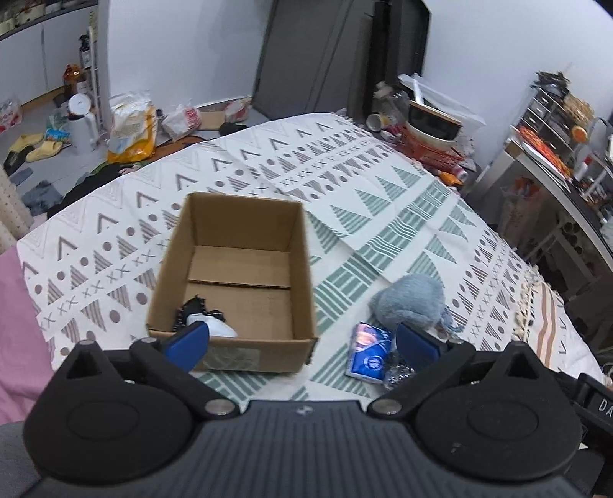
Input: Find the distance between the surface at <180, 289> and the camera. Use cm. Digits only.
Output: 33.0
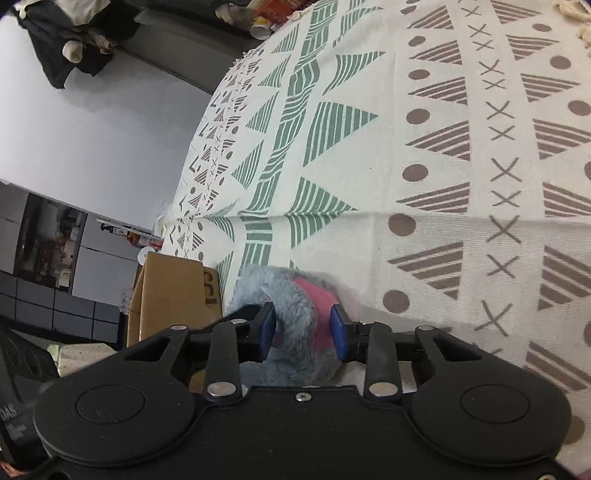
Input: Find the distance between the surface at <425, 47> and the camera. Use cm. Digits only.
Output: 17.6
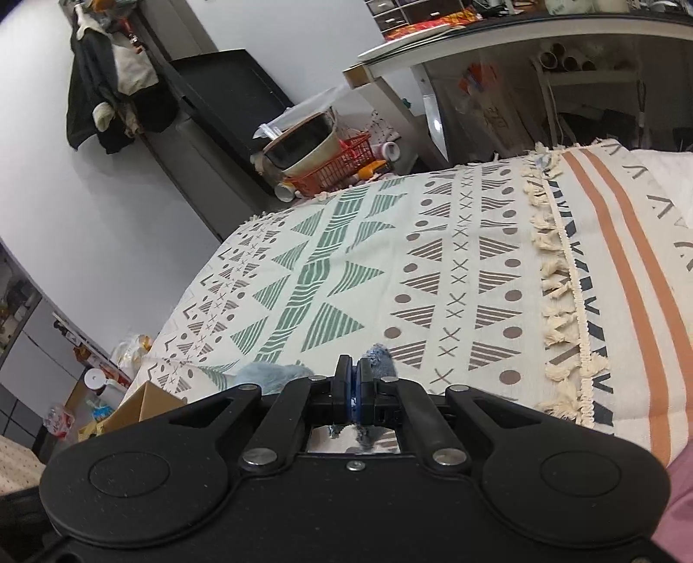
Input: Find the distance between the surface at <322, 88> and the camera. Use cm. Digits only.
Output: 93.0
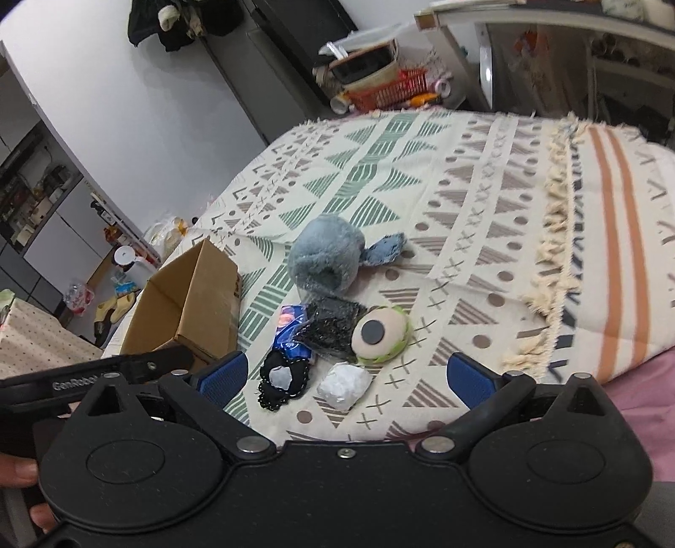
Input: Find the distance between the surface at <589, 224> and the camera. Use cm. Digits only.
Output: 28.9
